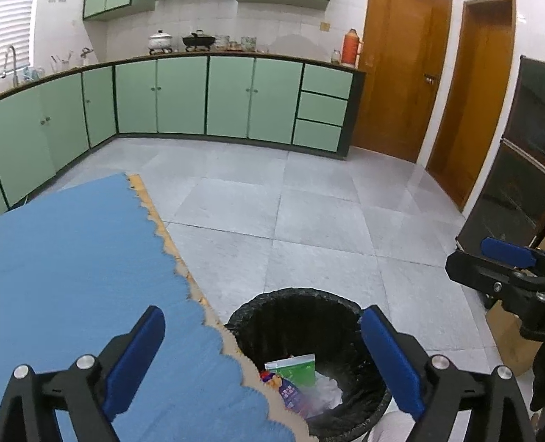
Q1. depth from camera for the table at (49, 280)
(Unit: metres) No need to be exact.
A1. Roughly 0.2 m.

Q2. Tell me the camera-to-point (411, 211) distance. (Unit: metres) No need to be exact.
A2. Roughly 1.6 m.

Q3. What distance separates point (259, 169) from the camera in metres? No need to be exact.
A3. Roughly 1.7 m.

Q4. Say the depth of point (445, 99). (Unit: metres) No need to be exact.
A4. Roughly 2.0 m.

